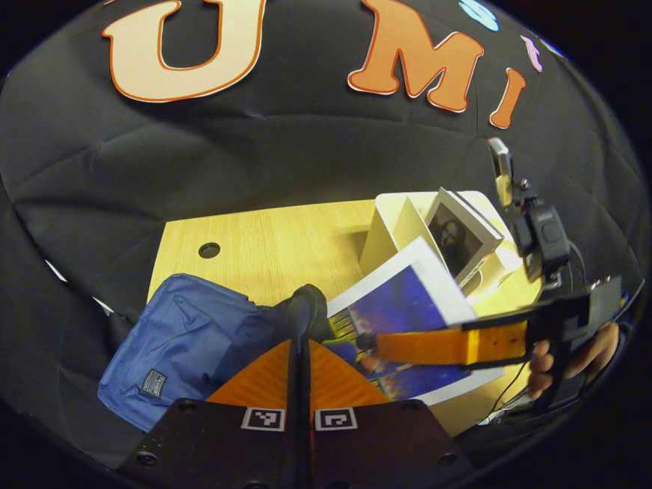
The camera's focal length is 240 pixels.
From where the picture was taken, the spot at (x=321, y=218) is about 68 centimeters away.
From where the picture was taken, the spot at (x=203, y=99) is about 33 centimeters away.
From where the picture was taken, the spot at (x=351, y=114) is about 46 centimeters away.
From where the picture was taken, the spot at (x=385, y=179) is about 69 centimeters away.
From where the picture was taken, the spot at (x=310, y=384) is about 9 centimeters away.
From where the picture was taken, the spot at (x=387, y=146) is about 57 centimeters away.
